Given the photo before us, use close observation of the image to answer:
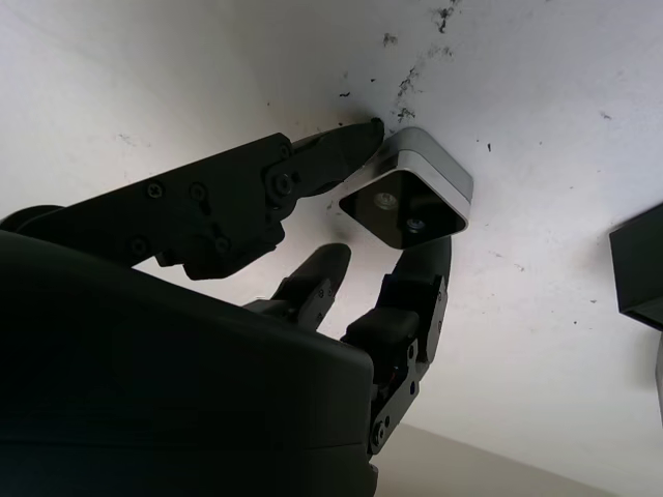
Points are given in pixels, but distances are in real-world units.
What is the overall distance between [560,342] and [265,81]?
25.2 centimetres

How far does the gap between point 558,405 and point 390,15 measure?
406 mm

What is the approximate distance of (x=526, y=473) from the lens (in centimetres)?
77.4

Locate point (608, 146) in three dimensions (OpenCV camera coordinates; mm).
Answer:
(94, -36, 142)

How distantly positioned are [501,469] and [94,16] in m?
0.91

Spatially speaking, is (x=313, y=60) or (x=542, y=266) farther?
(x=542, y=266)

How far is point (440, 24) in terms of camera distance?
0.404ft

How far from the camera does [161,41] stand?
0.15m

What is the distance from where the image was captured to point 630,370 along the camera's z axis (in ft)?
0.94

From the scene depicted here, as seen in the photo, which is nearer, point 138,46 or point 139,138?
point 138,46

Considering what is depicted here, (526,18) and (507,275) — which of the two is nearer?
(526,18)

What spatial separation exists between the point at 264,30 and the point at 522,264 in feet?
0.54

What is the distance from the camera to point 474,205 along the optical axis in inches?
7.30

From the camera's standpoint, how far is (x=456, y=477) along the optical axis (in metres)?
0.85

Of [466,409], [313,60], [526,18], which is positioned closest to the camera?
[526,18]

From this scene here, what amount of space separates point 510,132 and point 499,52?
0.03 m

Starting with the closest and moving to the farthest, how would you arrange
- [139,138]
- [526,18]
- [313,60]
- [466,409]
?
1. [526,18]
2. [313,60]
3. [139,138]
4. [466,409]

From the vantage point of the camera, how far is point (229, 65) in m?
0.16

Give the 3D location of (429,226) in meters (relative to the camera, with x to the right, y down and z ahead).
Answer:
(0.036, -0.009, 0.165)

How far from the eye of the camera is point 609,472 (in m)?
0.60

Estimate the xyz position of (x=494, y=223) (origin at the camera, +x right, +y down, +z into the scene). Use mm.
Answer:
(73, -12, 192)

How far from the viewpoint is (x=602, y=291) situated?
0.21 m

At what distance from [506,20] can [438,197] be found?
0.194 ft
